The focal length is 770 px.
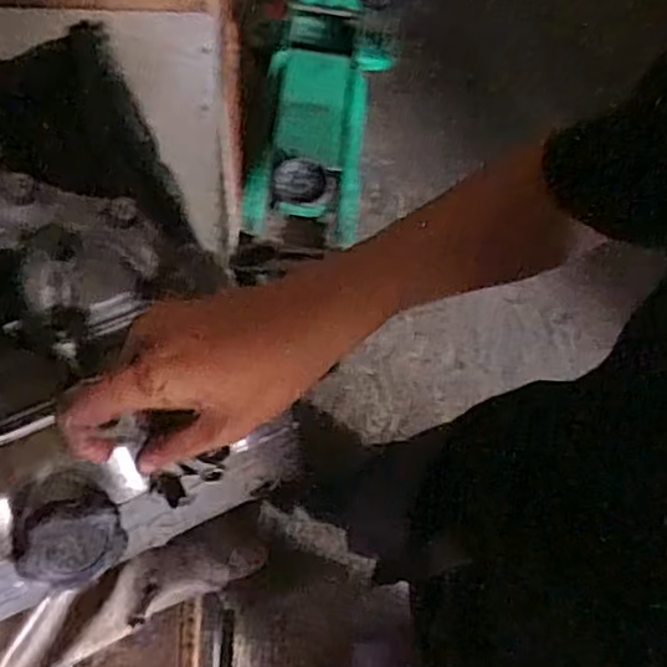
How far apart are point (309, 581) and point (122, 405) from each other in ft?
3.574

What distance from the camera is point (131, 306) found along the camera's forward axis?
0.477 metres

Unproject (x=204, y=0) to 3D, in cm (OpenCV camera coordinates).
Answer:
(-15.5, -39.5, 91.4)

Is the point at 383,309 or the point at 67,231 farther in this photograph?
the point at 67,231

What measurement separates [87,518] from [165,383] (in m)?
0.135

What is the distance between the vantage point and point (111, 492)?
0.450 metres

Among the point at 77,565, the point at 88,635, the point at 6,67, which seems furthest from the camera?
the point at 6,67

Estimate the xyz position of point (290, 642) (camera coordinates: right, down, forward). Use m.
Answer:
(-0.076, 0.531, 1.300)

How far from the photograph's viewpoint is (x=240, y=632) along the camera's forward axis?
50.66 inches

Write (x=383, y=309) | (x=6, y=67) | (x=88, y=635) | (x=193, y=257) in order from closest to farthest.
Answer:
(x=383, y=309) → (x=193, y=257) → (x=88, y=635) → (x=6, y=67)

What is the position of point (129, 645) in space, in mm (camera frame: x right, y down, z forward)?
(-184, 281, 677)

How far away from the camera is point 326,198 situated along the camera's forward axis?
1.434 m

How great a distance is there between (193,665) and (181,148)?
2.863ft

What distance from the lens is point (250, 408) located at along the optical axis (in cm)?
36.6

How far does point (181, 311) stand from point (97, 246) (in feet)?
0.454

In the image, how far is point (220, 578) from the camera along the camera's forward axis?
2.236 feet

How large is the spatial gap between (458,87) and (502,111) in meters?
0.117

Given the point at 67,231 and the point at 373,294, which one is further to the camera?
the point at 67,231

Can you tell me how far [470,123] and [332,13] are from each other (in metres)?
0.402

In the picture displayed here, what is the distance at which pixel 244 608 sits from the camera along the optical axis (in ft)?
4.276

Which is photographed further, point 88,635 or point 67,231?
point 88,635

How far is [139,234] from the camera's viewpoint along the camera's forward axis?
1.595 feet

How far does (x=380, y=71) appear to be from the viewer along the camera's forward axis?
1619 mm
